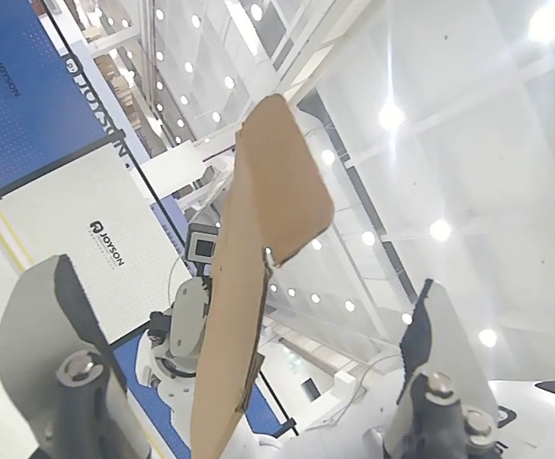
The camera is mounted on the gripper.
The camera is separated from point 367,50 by 5.20 m.
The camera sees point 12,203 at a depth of 2.78 m.
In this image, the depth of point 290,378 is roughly 6.82 m.
